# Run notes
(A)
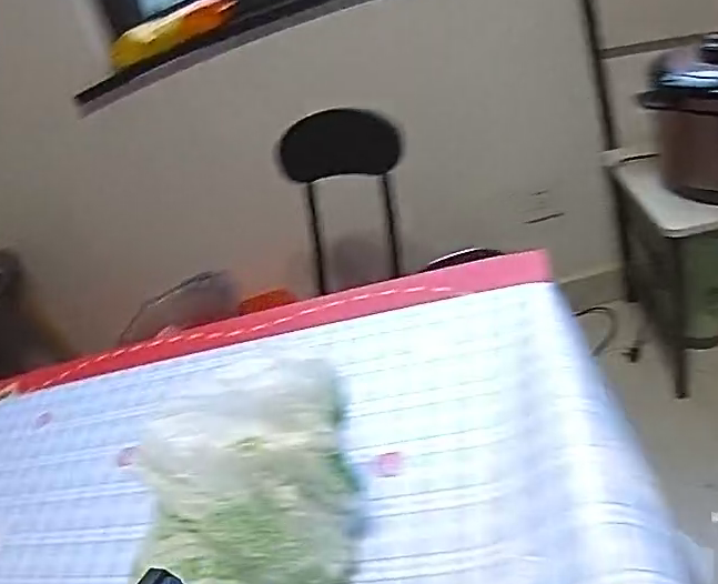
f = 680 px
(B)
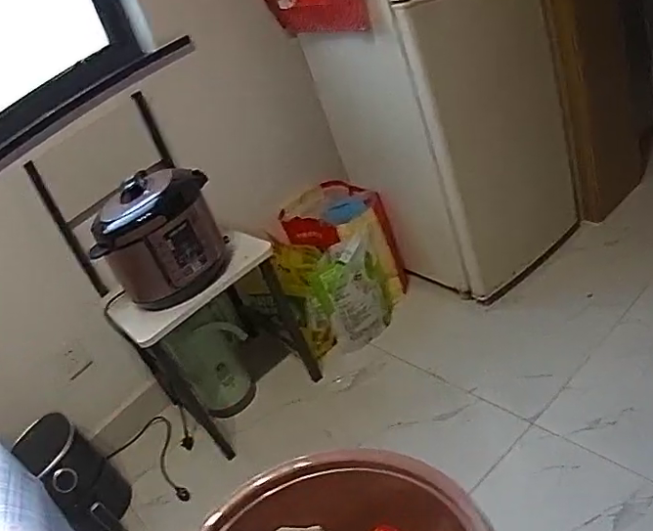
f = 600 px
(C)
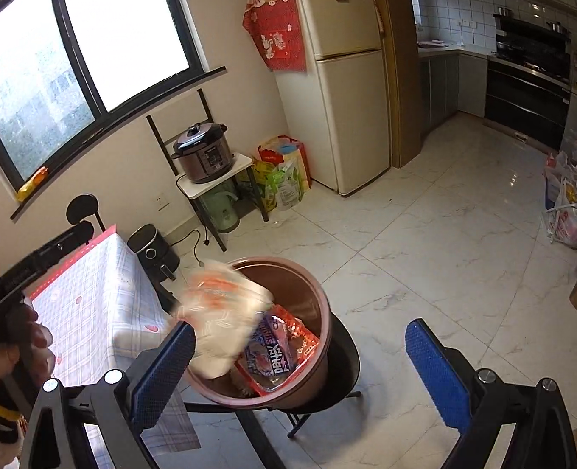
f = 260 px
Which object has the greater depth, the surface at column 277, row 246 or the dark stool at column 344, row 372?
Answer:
The surface at column 277, row 246
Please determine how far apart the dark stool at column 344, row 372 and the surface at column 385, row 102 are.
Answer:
4.8 ft
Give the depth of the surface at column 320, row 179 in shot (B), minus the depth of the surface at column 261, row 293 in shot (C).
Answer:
5.0 ft
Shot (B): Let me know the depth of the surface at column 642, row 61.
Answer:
6.4 ft
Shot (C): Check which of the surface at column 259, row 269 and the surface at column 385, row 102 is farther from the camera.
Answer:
The surface at column 385, row 102
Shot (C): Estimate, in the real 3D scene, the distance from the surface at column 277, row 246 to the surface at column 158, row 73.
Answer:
4.3 ft
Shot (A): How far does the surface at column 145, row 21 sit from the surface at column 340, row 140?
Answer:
2.1 ft
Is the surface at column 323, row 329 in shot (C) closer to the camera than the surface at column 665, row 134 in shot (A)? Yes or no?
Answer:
Yes
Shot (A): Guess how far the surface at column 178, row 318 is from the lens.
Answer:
5.1 ft
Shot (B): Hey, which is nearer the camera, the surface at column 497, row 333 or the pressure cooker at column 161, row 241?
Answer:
The pressure cooker at column 161, row 241
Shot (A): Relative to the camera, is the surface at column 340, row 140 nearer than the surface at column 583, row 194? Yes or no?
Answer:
Yes
